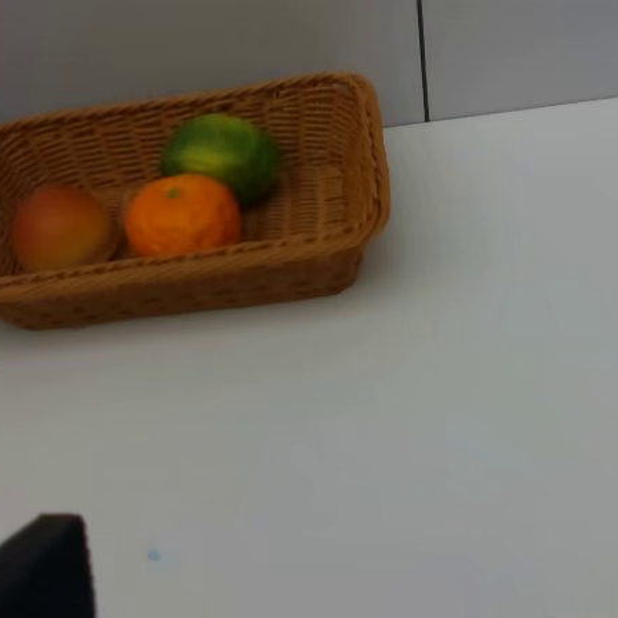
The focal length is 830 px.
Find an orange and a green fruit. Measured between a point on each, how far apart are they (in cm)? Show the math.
Orange: at (181, 214), depth: about 51.9 cm
Green fruit: at (224, 148), depth: about 56.5 cm
Offset across the image: about 5.5 cm
Depth offset = 56.5 - 51.9 = 4.6 cm
Straight-line distance = sqrt(offset across the image^2 + depth offset^2) = sqrt(5.5^2 + 4.6^2) = 7.2 cm
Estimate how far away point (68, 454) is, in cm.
48.8
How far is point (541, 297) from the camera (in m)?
0.523
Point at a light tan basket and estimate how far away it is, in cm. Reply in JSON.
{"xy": [300, 251], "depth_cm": 47.4}
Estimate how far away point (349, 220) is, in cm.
57.5
